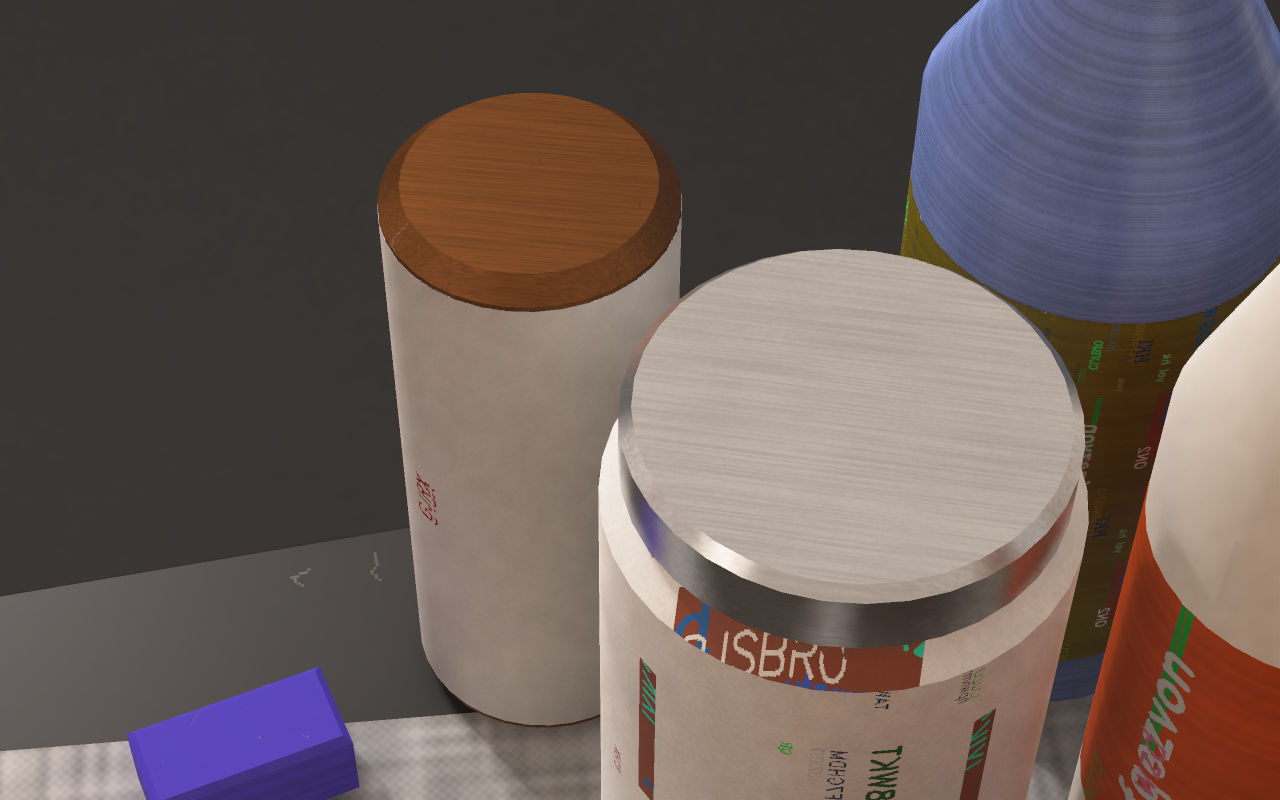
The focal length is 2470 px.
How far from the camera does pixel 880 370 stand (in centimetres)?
38.1

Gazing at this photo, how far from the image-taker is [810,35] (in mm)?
1587

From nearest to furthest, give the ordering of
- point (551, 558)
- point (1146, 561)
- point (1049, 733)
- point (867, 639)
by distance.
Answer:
1. point (867, 639)
2. point (1146, 561)
3. point (551, 558)
4. point (1049, 733)

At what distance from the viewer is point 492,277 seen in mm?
413

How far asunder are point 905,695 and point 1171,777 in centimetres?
7.5

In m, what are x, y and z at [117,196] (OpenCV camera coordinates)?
(-0.314, -0.122, 1.486)

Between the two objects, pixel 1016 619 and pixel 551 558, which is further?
pixel 551 558

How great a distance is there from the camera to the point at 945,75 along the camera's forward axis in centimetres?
43.3

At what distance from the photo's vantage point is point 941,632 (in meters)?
0.363

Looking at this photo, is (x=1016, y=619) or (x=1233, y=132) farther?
(x=1233, y=132)

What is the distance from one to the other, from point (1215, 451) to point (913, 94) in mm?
1198

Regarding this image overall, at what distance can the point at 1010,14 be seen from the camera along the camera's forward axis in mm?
419

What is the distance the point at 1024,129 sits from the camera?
41.6cm

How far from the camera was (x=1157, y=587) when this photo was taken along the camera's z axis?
39.9cm

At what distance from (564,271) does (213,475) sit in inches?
37.75

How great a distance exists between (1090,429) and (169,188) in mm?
1110

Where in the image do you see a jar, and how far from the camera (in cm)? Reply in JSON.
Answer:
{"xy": [836, 538], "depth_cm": 35.9}

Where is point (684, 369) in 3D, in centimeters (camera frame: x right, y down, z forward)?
(0.7, -0.5, 38.1)
